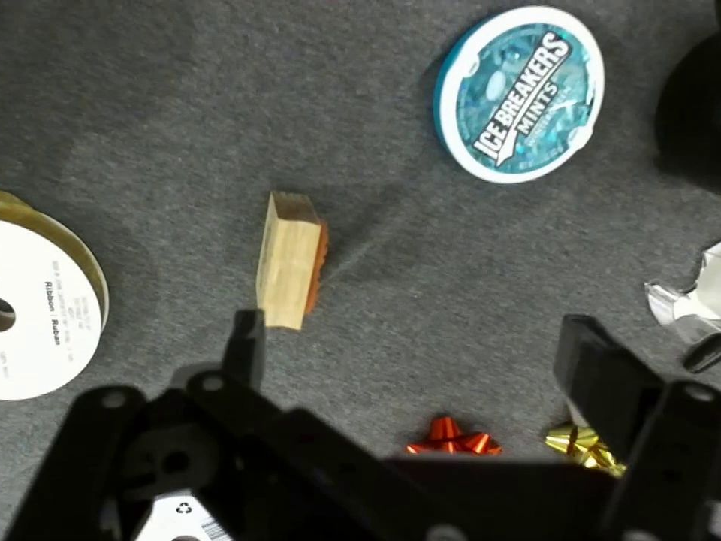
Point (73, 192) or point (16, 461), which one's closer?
point (73, 192)
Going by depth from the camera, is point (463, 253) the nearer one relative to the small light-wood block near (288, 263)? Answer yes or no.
no
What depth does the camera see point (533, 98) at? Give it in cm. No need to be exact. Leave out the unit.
26
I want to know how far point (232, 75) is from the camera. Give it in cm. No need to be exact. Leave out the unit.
25
